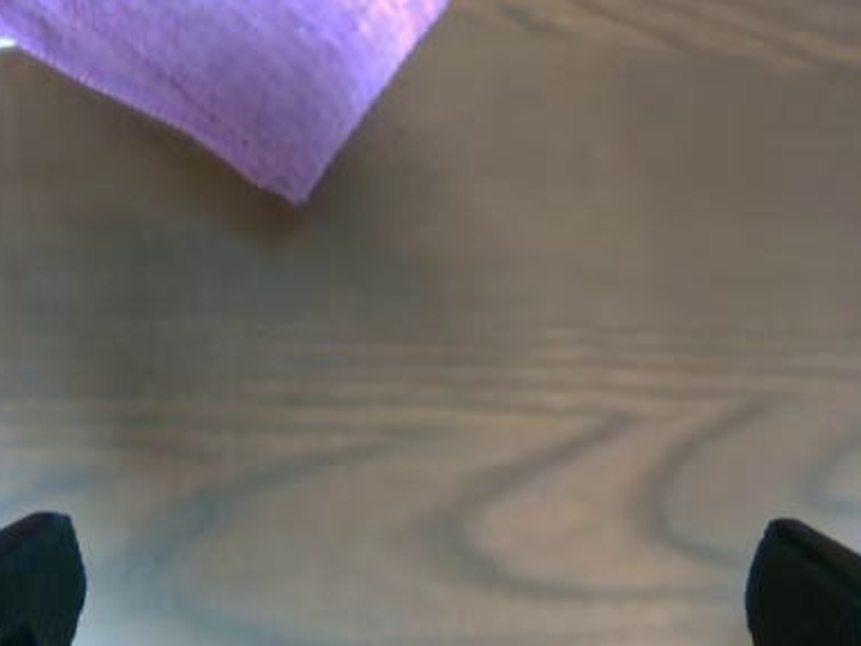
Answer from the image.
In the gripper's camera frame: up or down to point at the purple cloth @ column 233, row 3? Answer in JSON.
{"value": "up"}
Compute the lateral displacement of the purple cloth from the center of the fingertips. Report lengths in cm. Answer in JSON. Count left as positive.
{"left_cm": 5.9}
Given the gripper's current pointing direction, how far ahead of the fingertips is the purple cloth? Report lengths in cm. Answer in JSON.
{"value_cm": 19.6}
